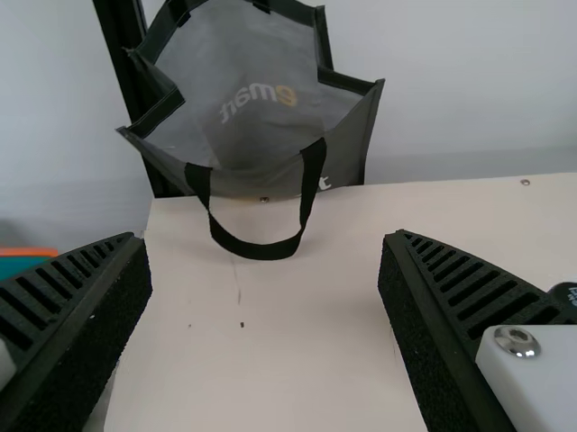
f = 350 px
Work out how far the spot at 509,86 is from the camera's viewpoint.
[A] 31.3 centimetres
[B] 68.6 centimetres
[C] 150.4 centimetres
B
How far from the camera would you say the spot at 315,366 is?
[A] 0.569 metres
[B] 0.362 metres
B
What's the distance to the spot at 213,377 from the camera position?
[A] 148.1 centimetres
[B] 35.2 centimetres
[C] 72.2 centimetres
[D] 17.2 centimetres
B
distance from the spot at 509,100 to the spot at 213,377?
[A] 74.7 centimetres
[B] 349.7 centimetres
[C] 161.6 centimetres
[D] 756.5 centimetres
A
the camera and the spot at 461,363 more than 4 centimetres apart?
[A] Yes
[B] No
A
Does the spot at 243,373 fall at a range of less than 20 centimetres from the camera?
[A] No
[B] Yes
A
